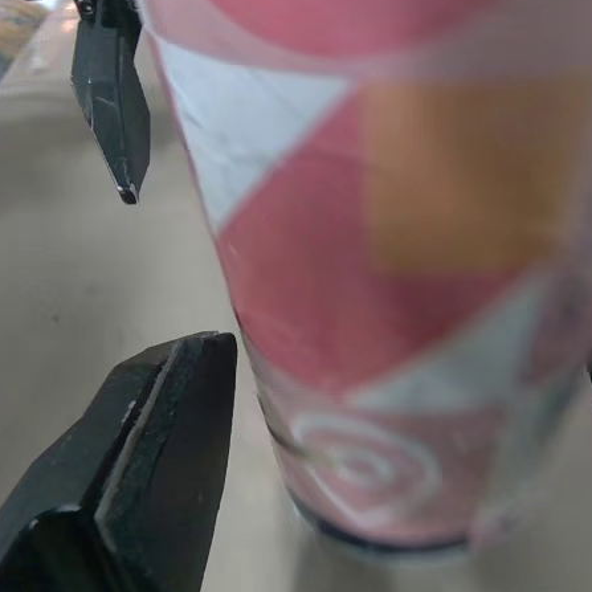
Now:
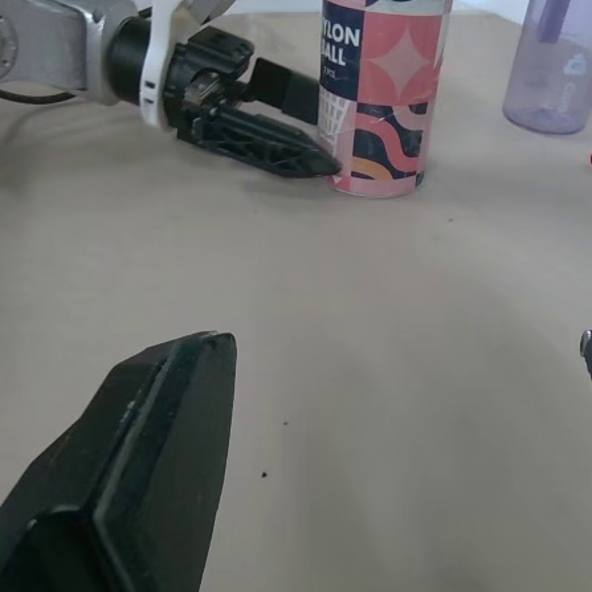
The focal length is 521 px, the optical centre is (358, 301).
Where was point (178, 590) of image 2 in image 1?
on the gripper
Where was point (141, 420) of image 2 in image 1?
on the gripper
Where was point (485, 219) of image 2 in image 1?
out of view
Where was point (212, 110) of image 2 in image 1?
moved
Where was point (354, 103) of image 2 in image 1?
out of view
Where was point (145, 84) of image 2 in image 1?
moved
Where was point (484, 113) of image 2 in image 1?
out of view
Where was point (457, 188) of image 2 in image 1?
out of view
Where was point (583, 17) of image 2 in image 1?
out of view
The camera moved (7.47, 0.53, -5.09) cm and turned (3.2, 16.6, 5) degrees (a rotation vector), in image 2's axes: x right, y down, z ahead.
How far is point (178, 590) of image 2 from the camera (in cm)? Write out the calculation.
In image 1: it moves with the camera, so can't triangulate
Estimated depth ≈ 6.6 cm
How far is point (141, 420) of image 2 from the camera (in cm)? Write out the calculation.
In image 1: it moves with the camera, so can't triangulate
Estimated depth ≈ 6.2 cm
